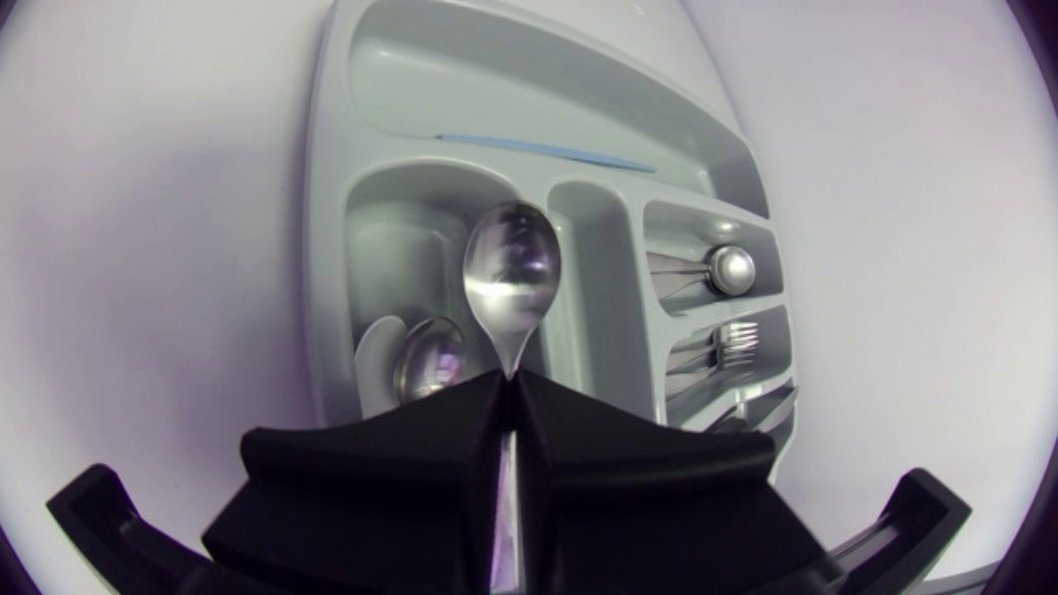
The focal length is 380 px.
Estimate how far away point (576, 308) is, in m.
0.16
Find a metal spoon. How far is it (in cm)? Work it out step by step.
Location: (427, 369)
Edge pixels: (397, 360), (463, 360)
Span in the image = 463 - 397 = 66 px
Real span ≈ 2.1 cm
Distance = focal length * real span / span in the image = 380 * 2.1 / 66 = 12.1 cm
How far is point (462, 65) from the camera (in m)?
0.16
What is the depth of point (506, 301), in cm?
10.2
